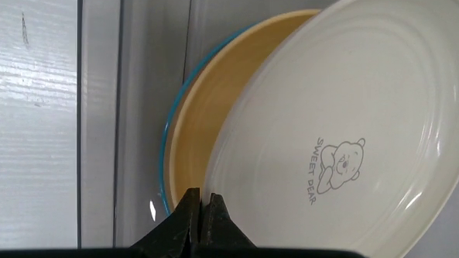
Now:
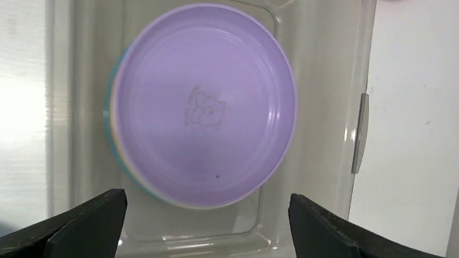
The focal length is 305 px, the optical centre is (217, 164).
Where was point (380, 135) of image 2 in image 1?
out of view
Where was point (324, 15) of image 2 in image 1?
out of view
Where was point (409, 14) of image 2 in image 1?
out of view
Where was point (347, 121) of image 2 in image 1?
out of view
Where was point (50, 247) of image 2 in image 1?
on the gripper
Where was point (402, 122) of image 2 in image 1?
out of view
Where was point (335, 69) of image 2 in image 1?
out of view
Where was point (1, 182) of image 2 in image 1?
hidden
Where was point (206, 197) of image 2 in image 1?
out of view
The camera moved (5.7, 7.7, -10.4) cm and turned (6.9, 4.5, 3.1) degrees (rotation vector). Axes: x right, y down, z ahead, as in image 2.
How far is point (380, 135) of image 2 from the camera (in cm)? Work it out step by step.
Same point in image 1: out of view, so can't triangulate
Estimated depth: about 48.4 cm
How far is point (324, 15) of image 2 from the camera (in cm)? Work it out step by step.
Same point in image 1: out of view, so can't triangulate
Estimated depth: about 41.0 cm
